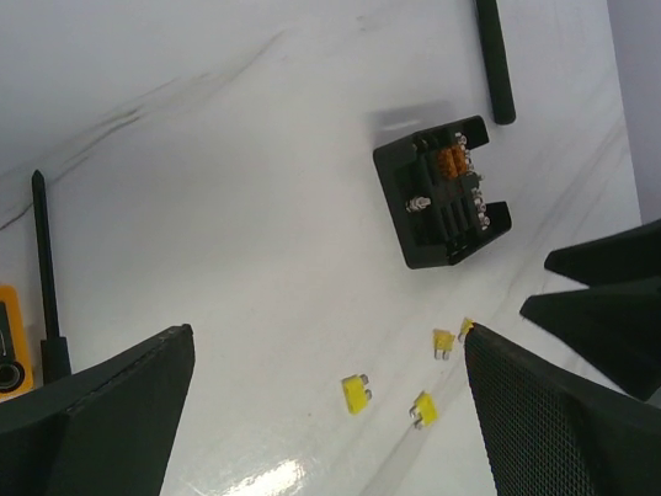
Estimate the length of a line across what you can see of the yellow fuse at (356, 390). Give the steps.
True size ≈ 2.1 cm
Edges: (353, 375), (361, 409)
Size in the image = √((361 - 353)² + (409 - 375)²) = 35 px
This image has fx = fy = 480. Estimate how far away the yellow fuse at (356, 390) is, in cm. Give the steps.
Depth = focal length · true size / size in the image = 480 · 2.1 / 35 = 28.8 cm
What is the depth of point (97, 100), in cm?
20.6
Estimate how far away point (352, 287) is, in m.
0.291
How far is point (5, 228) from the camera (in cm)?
18.0
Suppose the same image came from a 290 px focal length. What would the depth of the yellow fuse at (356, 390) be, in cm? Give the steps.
Depth = focal length · true size / size in the image = 290 · 2.1 / 35 = 17.4 cm
